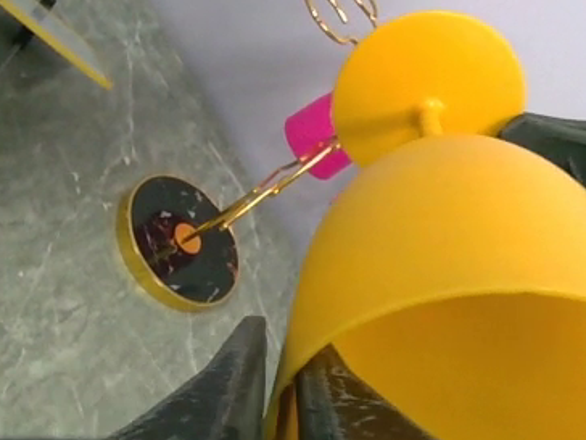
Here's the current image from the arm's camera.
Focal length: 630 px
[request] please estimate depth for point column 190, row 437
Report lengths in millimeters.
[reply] 74
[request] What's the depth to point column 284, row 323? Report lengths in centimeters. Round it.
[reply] 77
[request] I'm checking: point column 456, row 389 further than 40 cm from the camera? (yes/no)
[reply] no
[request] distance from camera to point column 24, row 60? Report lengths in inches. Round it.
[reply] 25
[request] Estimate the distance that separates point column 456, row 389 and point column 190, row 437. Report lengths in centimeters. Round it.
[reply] 10
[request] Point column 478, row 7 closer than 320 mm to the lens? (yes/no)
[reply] no
